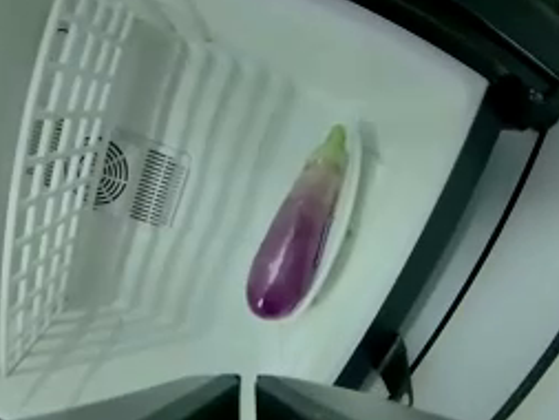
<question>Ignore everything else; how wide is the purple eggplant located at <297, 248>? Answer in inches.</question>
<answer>1.8</answer>
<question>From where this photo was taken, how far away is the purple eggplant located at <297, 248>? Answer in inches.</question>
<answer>10.3</answer>
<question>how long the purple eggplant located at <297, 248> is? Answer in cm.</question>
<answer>17.4</answer>
